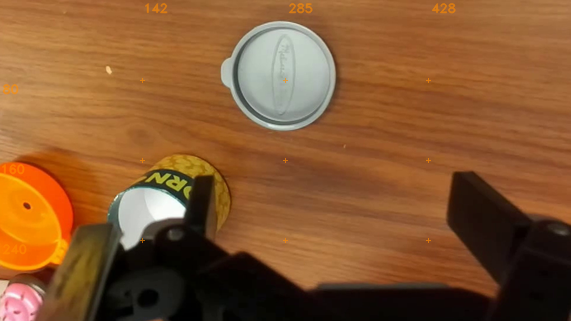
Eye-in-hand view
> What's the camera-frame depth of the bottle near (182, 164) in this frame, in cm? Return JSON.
{"value_cm": 28.1}
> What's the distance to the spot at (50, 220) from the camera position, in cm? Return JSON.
{"value_cm": 33.8}
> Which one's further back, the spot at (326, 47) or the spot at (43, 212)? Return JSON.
{"value": "spot at (43, 212)"}
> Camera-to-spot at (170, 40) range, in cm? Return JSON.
{"value_cm": 27.0}
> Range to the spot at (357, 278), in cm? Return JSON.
{"value_cm": 30.1}
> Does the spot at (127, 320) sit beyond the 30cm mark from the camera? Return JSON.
{"value": false}
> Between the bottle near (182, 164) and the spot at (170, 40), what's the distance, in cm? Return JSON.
{"value_cm": 8.1}
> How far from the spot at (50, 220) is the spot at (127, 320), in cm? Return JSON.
{"value_cm": 27.3}
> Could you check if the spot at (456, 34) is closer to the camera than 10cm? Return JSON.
{"value": false}
